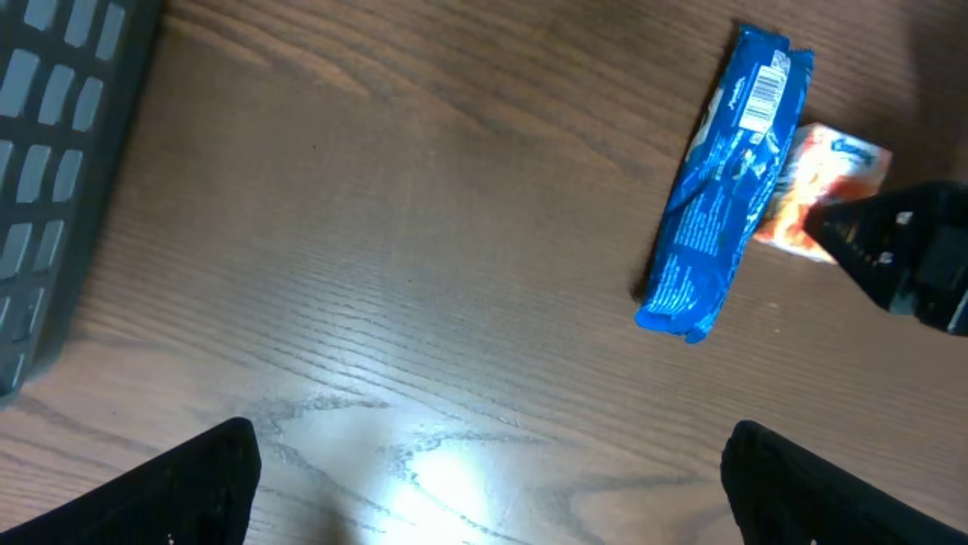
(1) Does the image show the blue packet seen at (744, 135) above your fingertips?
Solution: Yes.
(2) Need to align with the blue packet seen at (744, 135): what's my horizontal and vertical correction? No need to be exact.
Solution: I'd say 0.15 m right and 0.02 m up.
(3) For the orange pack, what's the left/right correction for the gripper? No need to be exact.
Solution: Approximately 0.21 m right.
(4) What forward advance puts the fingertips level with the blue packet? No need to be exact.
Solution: 0.23 m along the approach axis.
